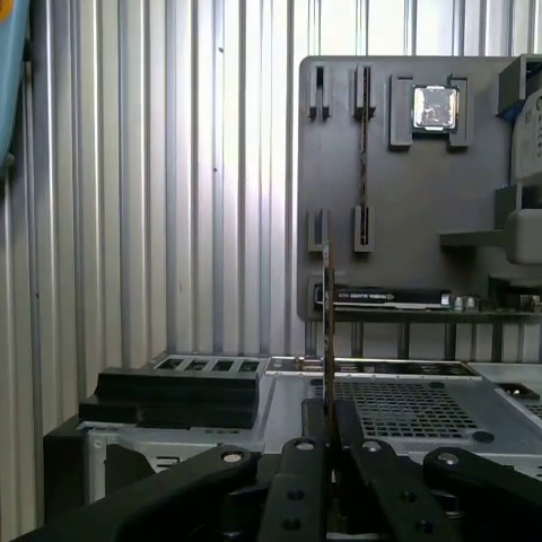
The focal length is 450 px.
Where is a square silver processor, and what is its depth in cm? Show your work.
Position in the image: (435, 112)
Endpoints: (435, 86), (435, 131)
Span in the image = 131 - 86 = 45 px
True span ~ 3.5 cm
Distance = focal length * true span / span in the image = 450 * 3.5 / 45 = 35.0 cm
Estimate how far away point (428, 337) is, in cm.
37.6
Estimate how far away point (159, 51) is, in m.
0.365
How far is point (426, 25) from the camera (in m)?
0.359
